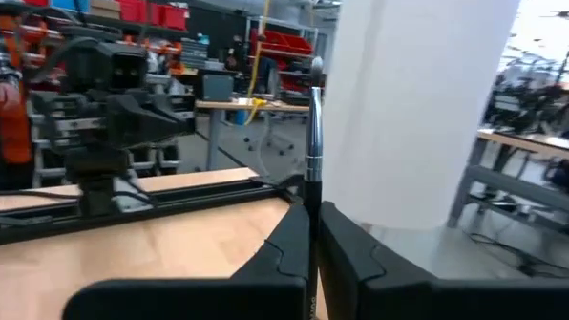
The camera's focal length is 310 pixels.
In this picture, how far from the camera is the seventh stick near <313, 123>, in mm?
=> 101
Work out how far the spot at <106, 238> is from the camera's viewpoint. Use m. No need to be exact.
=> 0.48
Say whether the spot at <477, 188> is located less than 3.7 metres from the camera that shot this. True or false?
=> True.
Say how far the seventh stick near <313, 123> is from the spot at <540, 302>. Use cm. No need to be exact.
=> 7
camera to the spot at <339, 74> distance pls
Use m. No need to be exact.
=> 0.29
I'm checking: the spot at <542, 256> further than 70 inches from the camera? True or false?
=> True.
